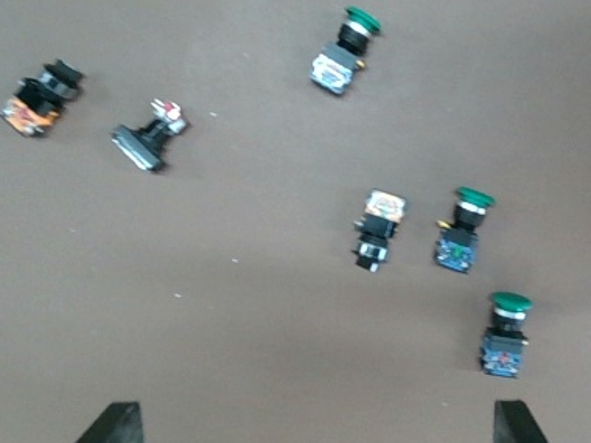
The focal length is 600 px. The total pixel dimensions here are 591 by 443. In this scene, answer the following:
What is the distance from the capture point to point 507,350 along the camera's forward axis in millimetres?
566

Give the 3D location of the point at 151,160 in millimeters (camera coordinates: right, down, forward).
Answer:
(-134, -57, 581)

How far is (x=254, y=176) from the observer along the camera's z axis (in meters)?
0.60

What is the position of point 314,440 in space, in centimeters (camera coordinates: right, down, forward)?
(2.1, 22.3, 61.9)

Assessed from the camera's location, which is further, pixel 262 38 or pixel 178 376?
pixel 178 376

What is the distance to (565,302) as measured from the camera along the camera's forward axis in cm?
58.2

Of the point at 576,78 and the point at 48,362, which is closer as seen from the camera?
the point at 576,78

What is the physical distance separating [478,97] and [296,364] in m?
0.32

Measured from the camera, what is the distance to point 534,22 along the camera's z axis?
1.840 ft

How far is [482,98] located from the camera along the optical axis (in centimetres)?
57.2

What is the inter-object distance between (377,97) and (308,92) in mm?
67

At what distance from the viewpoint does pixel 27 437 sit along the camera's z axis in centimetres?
64.8

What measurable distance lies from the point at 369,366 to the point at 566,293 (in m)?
0.21

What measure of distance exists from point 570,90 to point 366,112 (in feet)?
0.66

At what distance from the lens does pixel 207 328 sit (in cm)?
61.9

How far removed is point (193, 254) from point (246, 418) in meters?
0.18

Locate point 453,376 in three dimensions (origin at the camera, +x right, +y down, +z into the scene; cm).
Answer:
(16.0, 15.7, 60.0)

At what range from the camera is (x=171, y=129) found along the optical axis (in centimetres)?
58.8

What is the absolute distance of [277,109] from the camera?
0.59m

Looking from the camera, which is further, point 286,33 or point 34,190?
point 34,190

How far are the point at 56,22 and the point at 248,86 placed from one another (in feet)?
0.64
